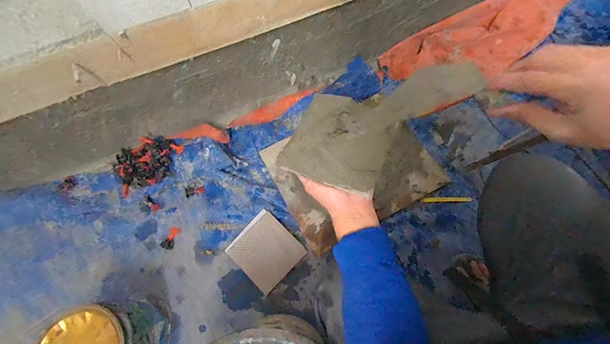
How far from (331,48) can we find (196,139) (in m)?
0.452

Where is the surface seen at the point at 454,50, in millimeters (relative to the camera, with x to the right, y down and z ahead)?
(468, -382, 853)

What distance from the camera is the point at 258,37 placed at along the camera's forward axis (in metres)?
0.623

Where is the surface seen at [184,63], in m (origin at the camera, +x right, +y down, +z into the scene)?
(-0.270, -0.242, 0.607)

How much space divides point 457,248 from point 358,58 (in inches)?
23.69

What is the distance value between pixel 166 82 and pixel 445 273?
821 mm

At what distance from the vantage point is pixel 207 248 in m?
0.718

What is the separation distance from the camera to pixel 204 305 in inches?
26.45

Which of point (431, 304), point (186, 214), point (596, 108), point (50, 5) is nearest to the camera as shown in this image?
point (596, 108)

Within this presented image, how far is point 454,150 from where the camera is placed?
2.608 feet

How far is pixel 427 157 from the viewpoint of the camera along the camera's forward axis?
777mm

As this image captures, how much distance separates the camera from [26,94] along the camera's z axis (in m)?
0.508

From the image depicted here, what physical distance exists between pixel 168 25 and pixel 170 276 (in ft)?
1.896

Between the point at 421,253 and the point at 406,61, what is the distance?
1.864 ft

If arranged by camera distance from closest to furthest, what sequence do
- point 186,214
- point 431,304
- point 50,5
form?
point 50,5 → point 431,304 → point 186,214

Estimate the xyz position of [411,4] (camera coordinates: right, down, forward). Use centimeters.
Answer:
(29.6, -46.6, 75.4)

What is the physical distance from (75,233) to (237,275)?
1.529 feet

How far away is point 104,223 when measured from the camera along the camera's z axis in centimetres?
75.1

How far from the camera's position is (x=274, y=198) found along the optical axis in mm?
750

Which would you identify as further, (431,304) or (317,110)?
(431,304)

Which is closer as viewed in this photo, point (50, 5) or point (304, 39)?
point (50, 5)

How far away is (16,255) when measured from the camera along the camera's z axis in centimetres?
72.9

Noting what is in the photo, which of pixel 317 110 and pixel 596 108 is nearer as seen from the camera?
pixel 596 108
